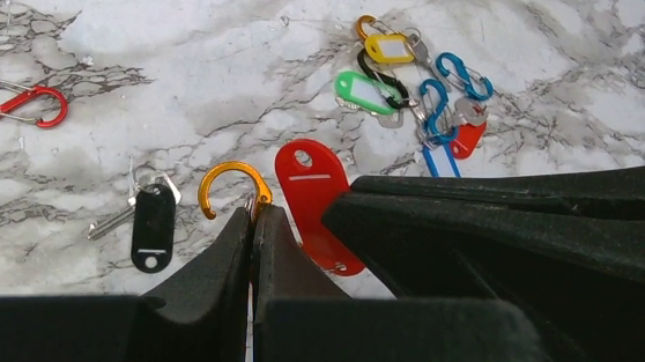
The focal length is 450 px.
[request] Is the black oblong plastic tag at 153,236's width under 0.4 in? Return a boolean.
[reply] false
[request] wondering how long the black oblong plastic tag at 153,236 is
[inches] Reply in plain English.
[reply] Around 1.9 in long.
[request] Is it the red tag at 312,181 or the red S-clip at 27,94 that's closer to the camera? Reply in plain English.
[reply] The red tag is nearer the lens.
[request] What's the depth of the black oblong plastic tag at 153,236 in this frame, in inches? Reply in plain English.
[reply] Depth: 9.8 in.
